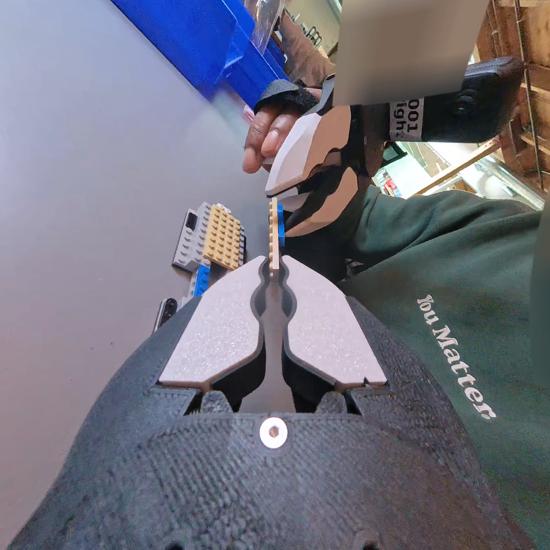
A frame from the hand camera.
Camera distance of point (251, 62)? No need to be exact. ~53cm
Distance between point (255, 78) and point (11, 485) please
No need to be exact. ~72cm
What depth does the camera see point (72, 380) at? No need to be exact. ~11cm
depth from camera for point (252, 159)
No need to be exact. ~17cm
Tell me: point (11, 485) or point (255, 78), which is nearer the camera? point (11, 485)
